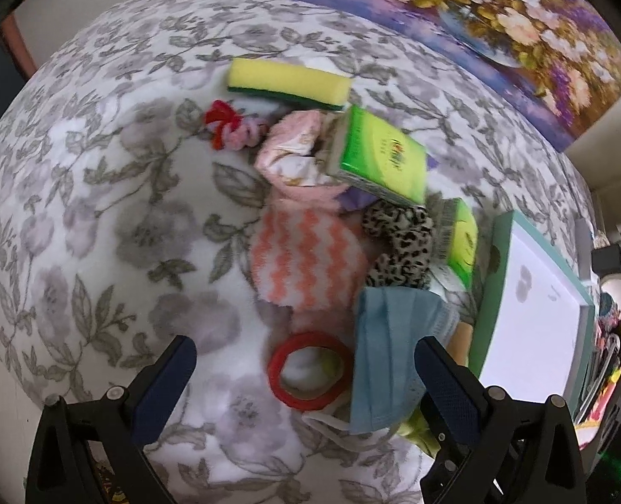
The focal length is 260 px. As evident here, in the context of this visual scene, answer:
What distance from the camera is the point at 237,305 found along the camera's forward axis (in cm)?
16.8

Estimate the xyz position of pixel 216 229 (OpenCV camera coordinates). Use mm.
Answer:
(-67, -17, 178)

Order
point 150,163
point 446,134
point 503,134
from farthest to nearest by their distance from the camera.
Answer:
1. point 503,134
2. point 446,134
3. point 150,163

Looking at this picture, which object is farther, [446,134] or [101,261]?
[446,134]

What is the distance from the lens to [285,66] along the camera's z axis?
6.15 inches

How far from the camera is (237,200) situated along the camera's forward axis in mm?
185

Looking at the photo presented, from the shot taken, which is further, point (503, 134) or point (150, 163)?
point (503, 134)

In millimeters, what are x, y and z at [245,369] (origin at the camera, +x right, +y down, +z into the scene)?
(-44, 80, 159)

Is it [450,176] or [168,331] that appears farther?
[450,176]

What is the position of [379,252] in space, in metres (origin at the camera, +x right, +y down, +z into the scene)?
(0.047, 0.000, 0.174)

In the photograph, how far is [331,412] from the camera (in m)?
0.16

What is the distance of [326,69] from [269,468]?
37.1 centimetres

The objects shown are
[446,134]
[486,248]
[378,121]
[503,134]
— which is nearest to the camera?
[378,121]

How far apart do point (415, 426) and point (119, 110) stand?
0.38 meters

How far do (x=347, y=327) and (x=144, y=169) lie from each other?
20.6 centimetres

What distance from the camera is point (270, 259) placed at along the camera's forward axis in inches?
6.49

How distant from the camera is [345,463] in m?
0.15

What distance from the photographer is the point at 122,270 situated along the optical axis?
159 millimetres

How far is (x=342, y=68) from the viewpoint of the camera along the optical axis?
229mm

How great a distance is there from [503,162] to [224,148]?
32.7cm

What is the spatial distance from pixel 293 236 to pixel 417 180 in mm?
87

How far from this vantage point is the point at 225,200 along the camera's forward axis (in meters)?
0.18

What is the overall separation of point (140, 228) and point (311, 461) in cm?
22.2
